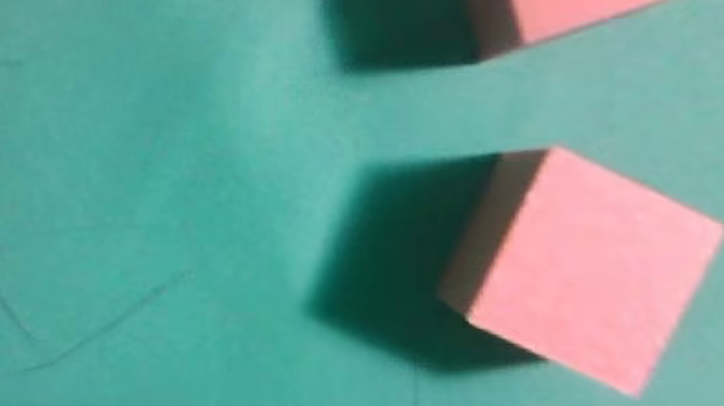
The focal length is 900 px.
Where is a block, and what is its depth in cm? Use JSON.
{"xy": [579, 263], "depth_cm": 14.2}
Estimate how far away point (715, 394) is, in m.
0.175
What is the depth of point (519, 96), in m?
0.167
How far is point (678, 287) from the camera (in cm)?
14.2
